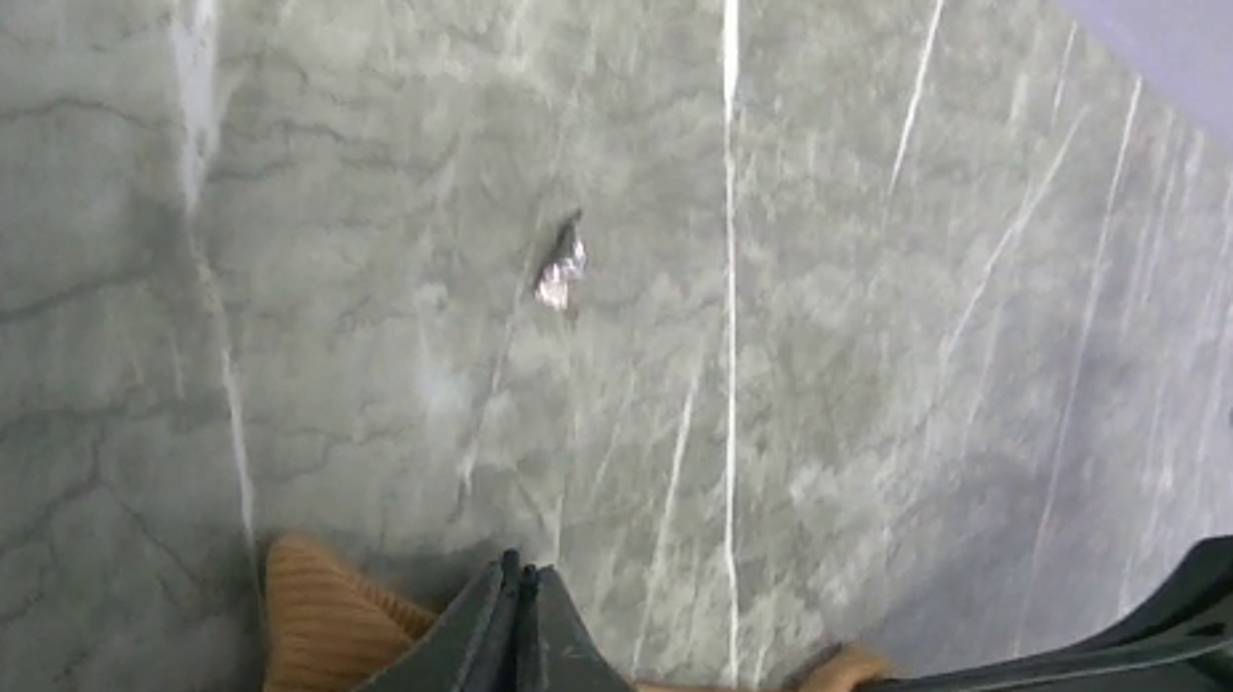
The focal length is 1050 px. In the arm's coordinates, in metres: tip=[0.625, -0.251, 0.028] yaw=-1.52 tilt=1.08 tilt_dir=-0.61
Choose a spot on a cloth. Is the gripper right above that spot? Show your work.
Cloth: at (342, 629)
Where the gripper would land: (492, 579)
Offset right in the image ~ -0.033 m
Offset up in the image ~ 0.001 m
Image right, in the arm's axes = (cos(yaw), sin(yaw)) = (cos(-1.52), sin(-1.52)) = (0.051, -0.999)
Image up, in the arm's axes = (-sin(yaw), cos(yaw)) = (0.999, 0.051)
Move = offset right * image right + offset up * image up = -0.033 * (0.051, -0.999) + 0.001 * (0.999, 0.051) = (-0.001, 0.033) m
Goal = tip + move = (0.625, -0.251) + (-0.001, 0.033) = (0.624, -0.218) m
Distance to move = sqrt((-0.001)**2 + 0.033**2) = 0.033 m
Lined up (within 0.02 m)? 0.033 >= 0.02, so no
